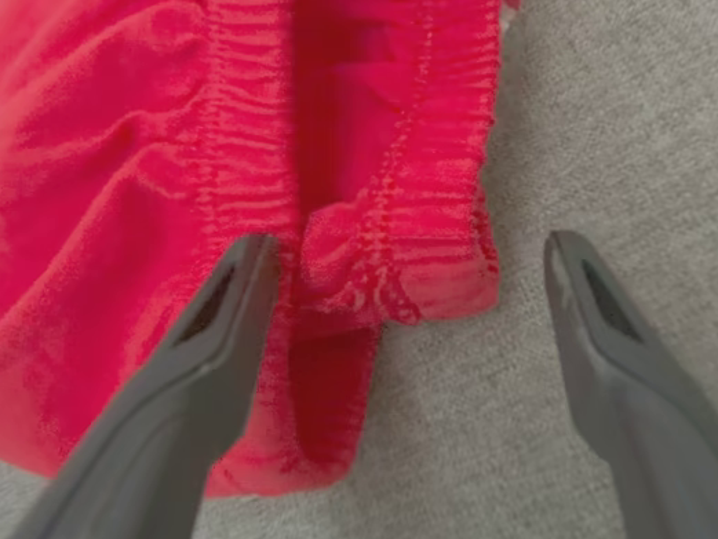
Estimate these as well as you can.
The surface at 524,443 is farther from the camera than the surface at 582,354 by 3 cm.
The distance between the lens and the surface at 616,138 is 11 cm.
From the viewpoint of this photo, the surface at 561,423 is 11 cm away.
